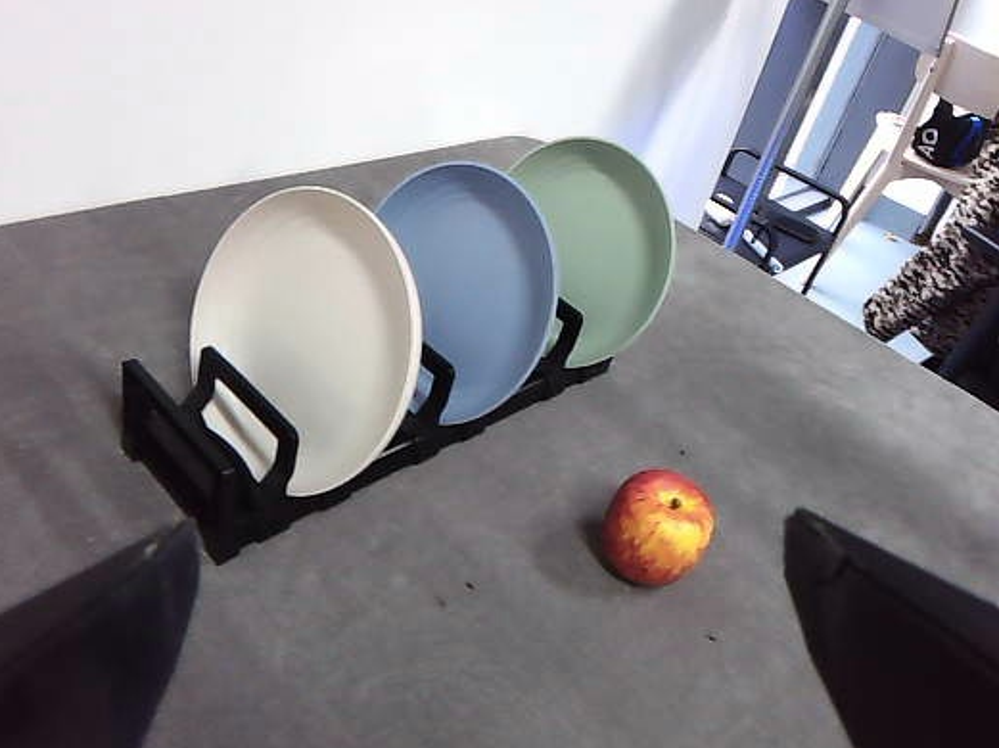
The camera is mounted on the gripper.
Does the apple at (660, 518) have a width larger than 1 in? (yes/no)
yes
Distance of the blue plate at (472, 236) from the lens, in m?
0.673 m
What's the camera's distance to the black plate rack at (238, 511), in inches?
21.4 in
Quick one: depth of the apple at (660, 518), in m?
0.575 m
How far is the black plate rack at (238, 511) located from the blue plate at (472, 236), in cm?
27.1 cm
